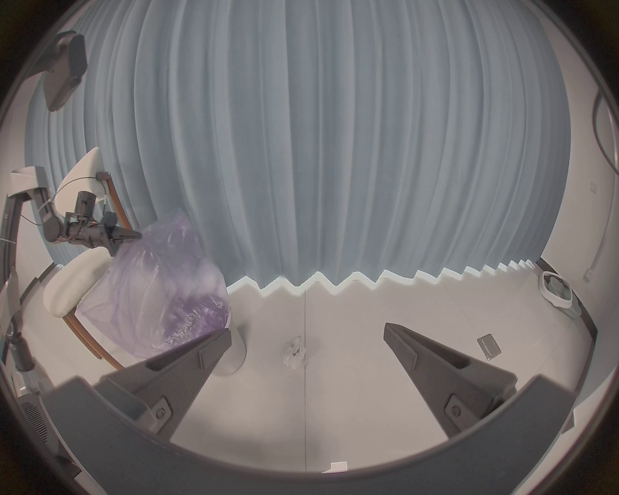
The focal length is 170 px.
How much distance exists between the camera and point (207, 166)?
21.26 inches

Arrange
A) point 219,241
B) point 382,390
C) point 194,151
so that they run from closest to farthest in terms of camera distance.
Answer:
1. point 382,390
2. point 194,151
3. point 219,241

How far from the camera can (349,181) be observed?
1.721ft

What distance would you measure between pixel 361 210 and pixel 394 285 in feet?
1.395

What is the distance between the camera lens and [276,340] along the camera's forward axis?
58.2 centimetres

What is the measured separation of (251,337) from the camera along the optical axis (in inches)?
23.18

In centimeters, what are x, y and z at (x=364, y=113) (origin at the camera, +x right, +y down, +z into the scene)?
(18.9, -45.3, 44.9)

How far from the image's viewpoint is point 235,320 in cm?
65.7

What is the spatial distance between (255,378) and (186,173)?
2.476 feet

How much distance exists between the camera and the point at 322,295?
762mm

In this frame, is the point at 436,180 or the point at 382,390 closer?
the point at 382,390

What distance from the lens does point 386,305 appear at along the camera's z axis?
0.685 m

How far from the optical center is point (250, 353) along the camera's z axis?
534mm

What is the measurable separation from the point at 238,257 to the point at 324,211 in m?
0.473

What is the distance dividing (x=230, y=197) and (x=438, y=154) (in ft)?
2.662

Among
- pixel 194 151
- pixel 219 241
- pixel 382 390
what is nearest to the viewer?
pixel 382 390

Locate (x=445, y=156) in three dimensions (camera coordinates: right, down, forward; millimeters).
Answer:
(511, -345, 463)

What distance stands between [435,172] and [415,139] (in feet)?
0.496

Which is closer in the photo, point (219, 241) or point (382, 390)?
point (382, 390)

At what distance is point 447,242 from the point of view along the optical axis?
0.676m

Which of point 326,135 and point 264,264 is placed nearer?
point 326,135

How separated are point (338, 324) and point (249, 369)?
0.376 metres

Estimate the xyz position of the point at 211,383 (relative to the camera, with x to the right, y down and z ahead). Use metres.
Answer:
(-0.336, 0.462, 0.426)
